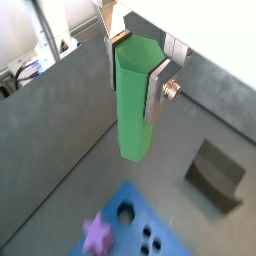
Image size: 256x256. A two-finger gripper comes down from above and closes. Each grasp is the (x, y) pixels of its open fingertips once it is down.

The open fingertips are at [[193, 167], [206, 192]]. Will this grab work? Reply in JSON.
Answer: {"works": false, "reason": "finger_hits_object"}

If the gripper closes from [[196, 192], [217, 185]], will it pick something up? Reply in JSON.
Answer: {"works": true}

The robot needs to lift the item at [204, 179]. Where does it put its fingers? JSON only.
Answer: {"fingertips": [[197, 191], [204, 171]]}

